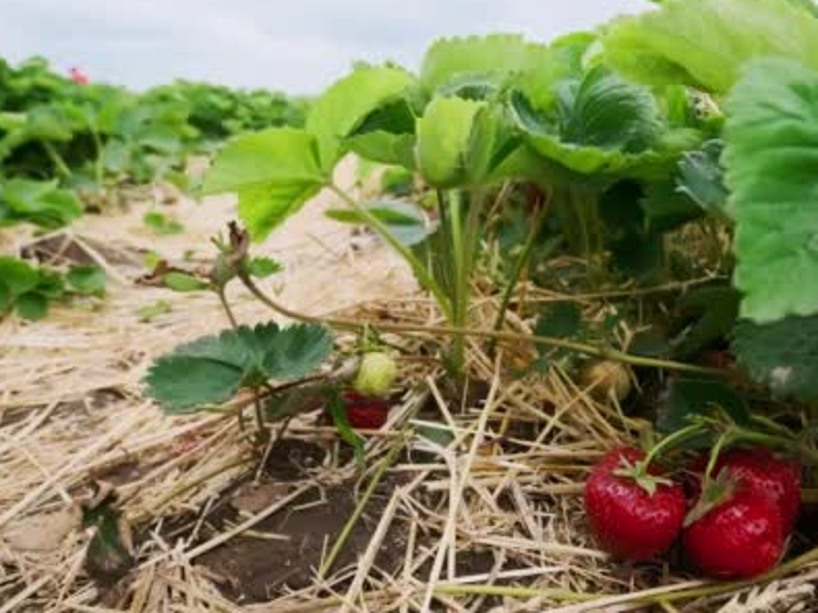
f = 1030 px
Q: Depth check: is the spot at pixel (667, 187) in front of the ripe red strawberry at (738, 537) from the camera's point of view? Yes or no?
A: no
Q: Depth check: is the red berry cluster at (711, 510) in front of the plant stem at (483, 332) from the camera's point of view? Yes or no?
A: yes
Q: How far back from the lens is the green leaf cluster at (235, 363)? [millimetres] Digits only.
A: 404
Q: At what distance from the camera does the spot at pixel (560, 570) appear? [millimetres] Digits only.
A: 354
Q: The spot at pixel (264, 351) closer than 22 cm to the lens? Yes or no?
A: no
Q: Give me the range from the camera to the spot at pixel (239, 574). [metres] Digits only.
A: 0.366
